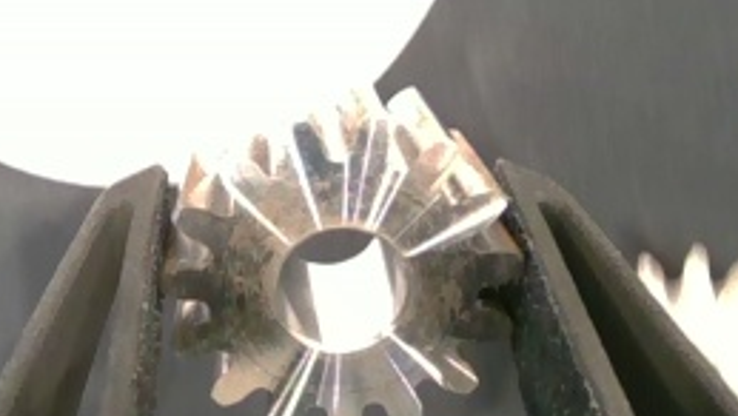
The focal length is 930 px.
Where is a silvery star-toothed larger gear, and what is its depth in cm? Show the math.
Position in the image: (337, 323)
Edge pixels: (179, 347), (502, 209)
Size in pixels = sqrt((502 - 179)^2 + (347 - 209)^2) = 351 px
Real size: about 4.3 cm
Depth = focal length * real size / size in pixels = 930 * 4.3 / 351 = 11.4 cm
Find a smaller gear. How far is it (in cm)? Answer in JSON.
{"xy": [736, 323], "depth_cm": 18.2}
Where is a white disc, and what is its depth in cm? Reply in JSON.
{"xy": [92, 52], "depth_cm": 19.1}
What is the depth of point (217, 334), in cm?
11.4
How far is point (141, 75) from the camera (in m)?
0.19
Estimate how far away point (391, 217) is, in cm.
10.4
